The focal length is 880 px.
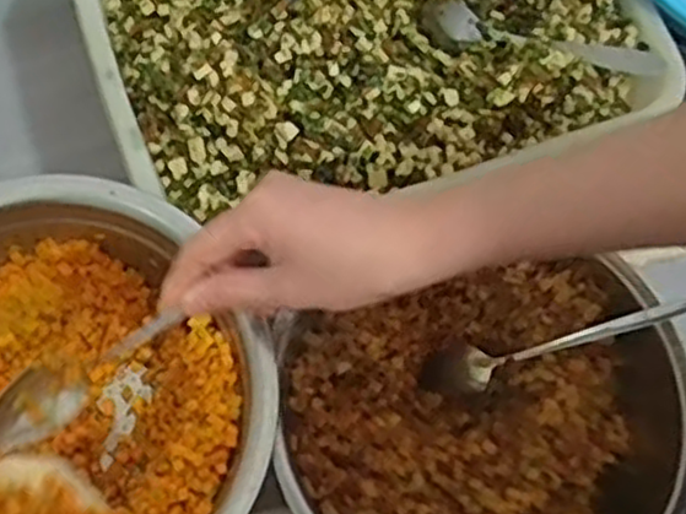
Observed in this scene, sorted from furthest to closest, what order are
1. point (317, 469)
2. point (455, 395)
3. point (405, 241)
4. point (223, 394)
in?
point (455, 395), point (317, 469), point (223, 394), point (405, 241)

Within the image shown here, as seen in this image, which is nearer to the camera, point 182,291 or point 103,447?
point 182,291

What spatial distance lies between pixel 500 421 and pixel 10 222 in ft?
1.166

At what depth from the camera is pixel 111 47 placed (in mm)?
601

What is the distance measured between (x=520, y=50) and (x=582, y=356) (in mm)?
219

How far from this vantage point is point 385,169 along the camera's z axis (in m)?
0.590

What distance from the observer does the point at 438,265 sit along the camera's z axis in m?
0.431

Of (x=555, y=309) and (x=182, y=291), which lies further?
(x=555, y=309)

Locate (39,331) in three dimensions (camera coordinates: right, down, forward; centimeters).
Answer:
(-20.7, 5.1, 58.5)

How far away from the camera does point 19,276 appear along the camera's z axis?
57.8 centimetres

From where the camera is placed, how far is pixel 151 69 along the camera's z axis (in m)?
0.589

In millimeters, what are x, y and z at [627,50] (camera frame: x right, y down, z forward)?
(197, -144, 626)

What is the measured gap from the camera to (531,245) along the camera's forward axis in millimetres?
431

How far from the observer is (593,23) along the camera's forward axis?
65.3 centimetres

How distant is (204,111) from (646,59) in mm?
306

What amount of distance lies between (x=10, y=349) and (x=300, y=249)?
264 mm

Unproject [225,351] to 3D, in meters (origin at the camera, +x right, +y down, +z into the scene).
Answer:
(-0.073, 0.058, 0.541)

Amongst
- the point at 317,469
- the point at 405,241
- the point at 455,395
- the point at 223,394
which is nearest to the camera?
the point at 405,241

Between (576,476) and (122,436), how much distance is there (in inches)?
11.93

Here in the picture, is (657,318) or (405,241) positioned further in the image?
(657,318)

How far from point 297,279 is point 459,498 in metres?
0.241

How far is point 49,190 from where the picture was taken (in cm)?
52.9

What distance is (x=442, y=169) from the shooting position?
593 millimetres
